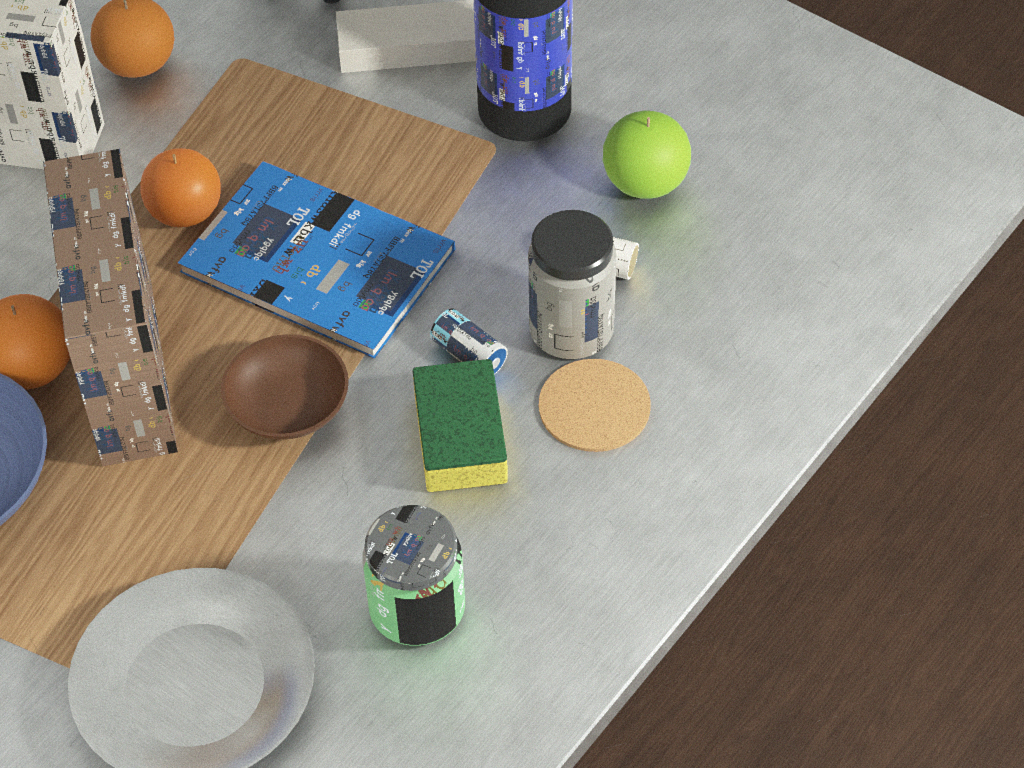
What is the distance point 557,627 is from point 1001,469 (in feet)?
3.606

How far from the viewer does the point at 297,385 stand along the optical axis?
6.013ft

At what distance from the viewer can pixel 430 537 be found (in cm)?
163.2

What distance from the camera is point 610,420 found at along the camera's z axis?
1807 millimetres

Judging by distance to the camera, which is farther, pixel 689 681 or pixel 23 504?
pixel 689 681

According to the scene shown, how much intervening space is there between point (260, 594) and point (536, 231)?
373 mm

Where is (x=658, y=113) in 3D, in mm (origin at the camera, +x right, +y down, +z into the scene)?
(131, -241, 1929)

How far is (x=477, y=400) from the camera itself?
1.780 meters

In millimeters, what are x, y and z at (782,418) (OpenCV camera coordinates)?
(227, 29, 1810)

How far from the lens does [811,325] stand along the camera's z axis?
6.131 ft

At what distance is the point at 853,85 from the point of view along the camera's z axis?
6.693 ft

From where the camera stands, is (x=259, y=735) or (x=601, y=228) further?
(x=601, y=228)

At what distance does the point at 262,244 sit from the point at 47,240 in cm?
19.8

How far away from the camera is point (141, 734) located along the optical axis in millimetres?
1636

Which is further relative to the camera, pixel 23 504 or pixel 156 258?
pixel 156 258

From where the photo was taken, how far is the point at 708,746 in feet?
7.930

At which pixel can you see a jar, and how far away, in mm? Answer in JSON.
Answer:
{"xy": [571, 284], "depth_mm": 1767}

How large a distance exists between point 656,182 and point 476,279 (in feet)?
0.595

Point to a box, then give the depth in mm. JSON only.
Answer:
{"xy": [109, 307], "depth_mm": 1670}
